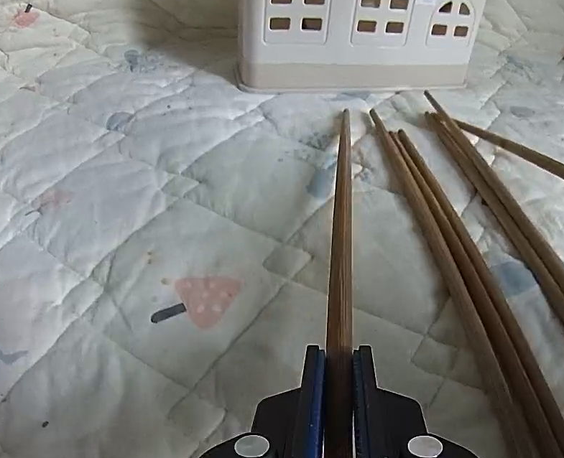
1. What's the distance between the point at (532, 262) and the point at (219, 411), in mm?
161
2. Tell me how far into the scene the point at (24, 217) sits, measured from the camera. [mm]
213
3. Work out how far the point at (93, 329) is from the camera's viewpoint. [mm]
166
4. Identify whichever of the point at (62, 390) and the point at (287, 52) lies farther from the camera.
point at (287, 52)
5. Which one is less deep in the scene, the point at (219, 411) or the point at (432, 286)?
point at (219, 411)
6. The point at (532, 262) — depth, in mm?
193
